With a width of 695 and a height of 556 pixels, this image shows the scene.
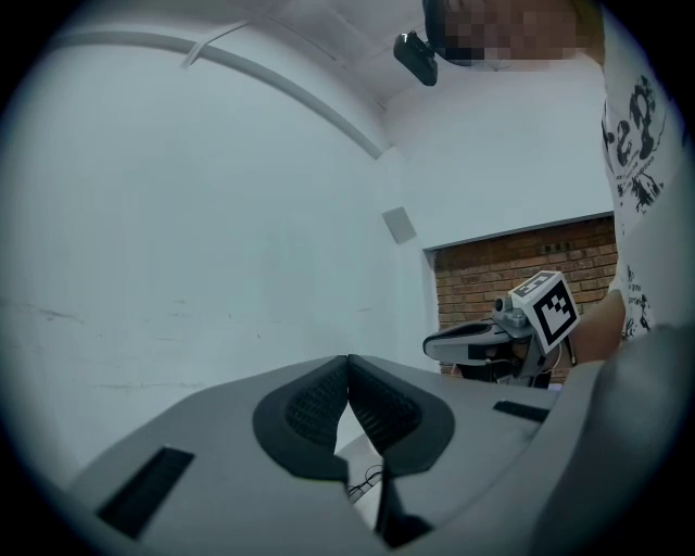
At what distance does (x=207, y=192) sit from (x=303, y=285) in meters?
0.425

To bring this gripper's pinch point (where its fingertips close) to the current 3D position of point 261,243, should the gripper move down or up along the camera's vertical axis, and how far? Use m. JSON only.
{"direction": "up", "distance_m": 0.157}

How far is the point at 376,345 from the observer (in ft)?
2.643

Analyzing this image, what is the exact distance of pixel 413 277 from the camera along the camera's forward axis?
100.6 cm

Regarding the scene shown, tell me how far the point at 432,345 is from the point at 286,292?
1.487 ft

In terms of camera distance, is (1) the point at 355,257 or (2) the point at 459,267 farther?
(2) the point at 459,267

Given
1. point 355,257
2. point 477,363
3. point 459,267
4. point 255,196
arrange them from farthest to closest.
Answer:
point 459,267 > point 355,257 > point 255,196 > point 477,363

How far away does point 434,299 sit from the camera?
1.082 metres

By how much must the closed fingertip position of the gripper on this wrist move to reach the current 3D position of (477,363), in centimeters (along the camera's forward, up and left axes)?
(4.3, -5.0, -14.6)

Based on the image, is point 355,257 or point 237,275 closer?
point 237,275

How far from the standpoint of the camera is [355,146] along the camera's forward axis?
3.080 feet

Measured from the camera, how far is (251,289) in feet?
1.435

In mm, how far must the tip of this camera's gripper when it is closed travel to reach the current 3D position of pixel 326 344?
534

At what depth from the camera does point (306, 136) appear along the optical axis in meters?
0.650

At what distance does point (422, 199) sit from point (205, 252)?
1197 millimetres

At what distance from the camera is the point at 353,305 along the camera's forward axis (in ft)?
2.376

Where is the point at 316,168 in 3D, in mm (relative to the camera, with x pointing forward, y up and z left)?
(674, 500, 146)

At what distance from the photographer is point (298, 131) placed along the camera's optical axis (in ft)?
2.013

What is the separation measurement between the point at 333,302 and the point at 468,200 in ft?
3.284

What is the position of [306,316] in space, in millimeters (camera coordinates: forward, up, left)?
(554, -139, 144)

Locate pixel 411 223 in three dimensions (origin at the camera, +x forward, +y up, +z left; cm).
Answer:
(97.9, 34.1, -39.9)

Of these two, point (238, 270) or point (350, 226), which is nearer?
point (238, 270)

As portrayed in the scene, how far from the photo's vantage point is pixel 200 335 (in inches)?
12.74

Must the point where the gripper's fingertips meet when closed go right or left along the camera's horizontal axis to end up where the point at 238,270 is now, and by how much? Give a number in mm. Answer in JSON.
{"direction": "left", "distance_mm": 321}

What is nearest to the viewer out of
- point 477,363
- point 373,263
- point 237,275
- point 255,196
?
point 477,363

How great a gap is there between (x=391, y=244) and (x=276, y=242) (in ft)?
2.483

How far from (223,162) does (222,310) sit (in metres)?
0.466
